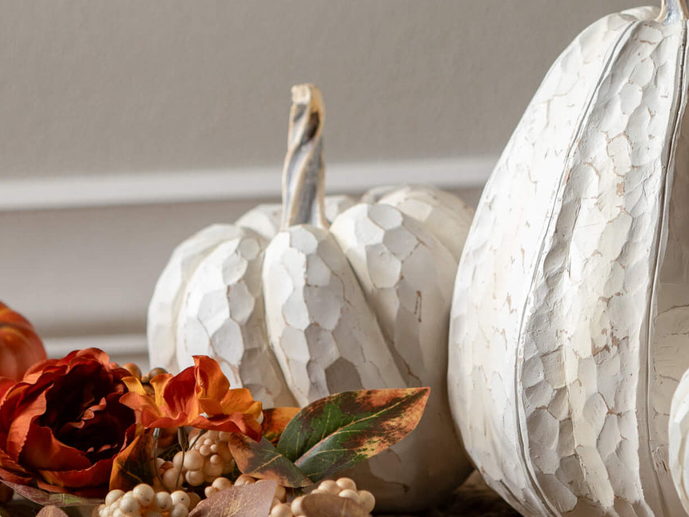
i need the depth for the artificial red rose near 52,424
76.4 cm
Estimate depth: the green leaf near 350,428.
74.3 cm
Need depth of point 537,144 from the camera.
77.4 cm
